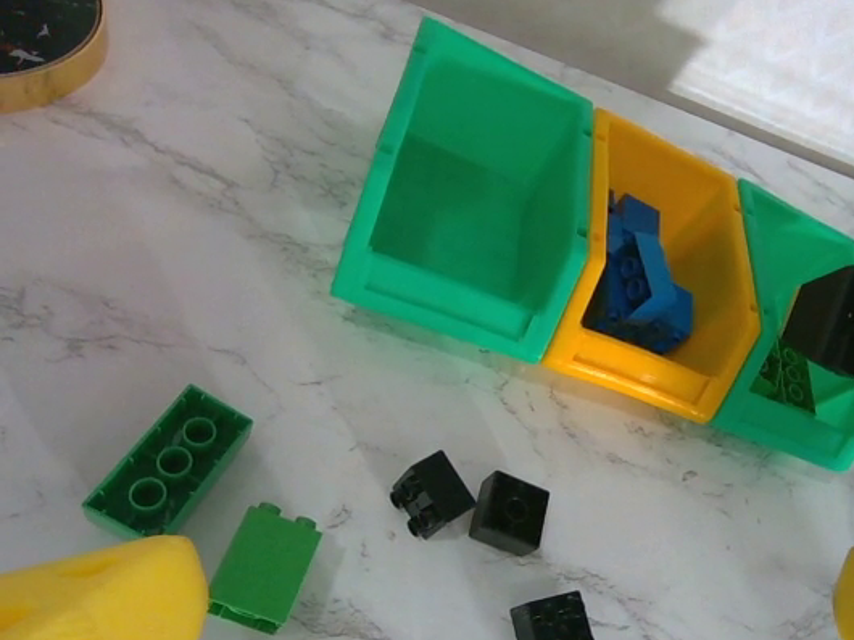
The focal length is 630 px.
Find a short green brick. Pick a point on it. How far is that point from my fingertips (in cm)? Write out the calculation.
Where the fingertips would meet: at (519, 574), depth ~ 9.5 cm
Short green brick: at (265, 561), depth ~ 24.6 cm
Forward = object depth - fingertip depth = 24.6 - 9.5 = 15.1 cm
Right of the fingertips ~ -9.8 cm
Down from the fingertips ~ 4.2 cm
Distance = sqrt(forward**2 + right**2 + down**2) = sqrt(15.1**2 + (-9.8)**2 + 4.2**2) = 18.5 cm
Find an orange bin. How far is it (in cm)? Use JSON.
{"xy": [709, 324], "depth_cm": 41.4}
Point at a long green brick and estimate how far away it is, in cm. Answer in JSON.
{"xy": [166, 460], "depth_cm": 25.9}
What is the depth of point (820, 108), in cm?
68.8
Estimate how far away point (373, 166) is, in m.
0.31
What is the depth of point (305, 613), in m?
0.27
